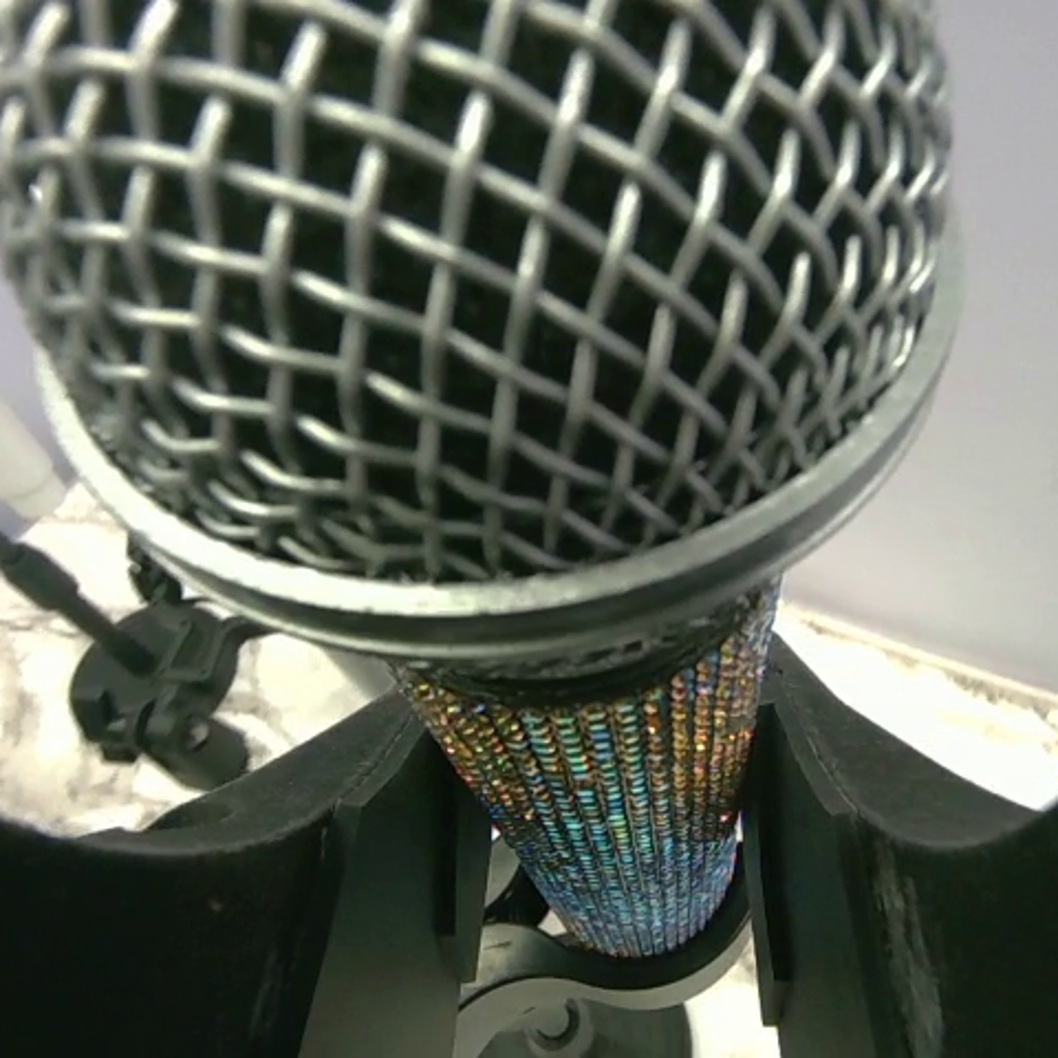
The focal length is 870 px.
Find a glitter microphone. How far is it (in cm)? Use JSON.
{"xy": [481, 331], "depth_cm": 4.7}
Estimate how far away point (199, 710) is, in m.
0.259
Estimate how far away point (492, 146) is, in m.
0.044
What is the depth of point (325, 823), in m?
0.071
